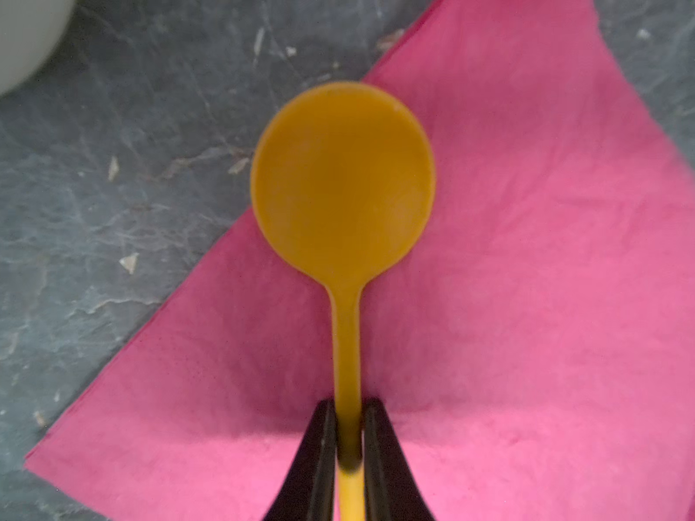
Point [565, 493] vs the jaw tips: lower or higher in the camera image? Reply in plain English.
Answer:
Point [565, 493] is lower in the camera image.
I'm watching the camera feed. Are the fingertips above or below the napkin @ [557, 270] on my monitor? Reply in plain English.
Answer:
The fingertips appear below the napkin @ [557, 270] in the image.
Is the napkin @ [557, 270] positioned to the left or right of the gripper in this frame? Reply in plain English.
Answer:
Pretty sure it's right.
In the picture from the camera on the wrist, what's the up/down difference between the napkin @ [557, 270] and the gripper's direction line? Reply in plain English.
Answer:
I'd say 1.8 inches up.
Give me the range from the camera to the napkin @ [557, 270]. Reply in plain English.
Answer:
Looks like 3.2 inches.
